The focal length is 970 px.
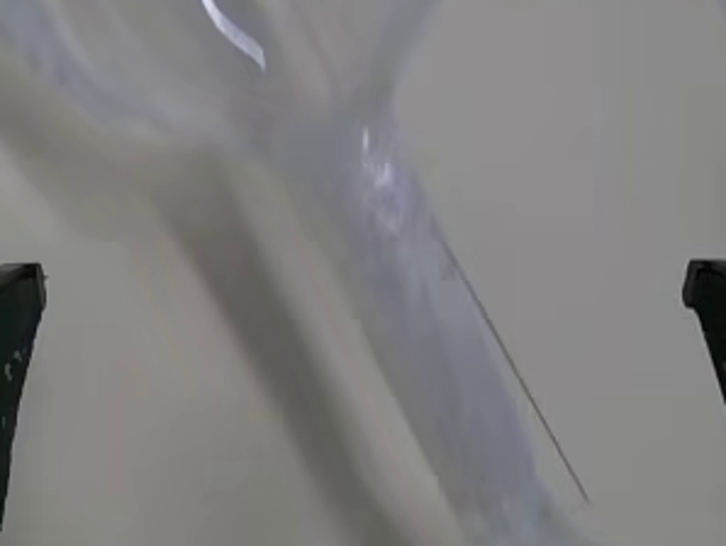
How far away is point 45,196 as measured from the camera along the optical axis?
11.1cm

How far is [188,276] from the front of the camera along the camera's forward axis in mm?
132

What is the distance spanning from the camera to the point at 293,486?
0.144 metres

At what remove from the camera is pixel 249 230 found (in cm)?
14.2

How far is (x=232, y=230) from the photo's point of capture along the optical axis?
14.0cm

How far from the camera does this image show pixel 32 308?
0.094 meters

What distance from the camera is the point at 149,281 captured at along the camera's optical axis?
0.125m

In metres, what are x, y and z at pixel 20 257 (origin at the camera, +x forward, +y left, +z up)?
(0.107, 0.039, 0.002)

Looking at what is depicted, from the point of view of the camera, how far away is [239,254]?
14.1 cm

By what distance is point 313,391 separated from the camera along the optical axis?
0.492 ft

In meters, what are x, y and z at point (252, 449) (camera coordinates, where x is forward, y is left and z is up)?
(0.137, 0.016, -0.025)
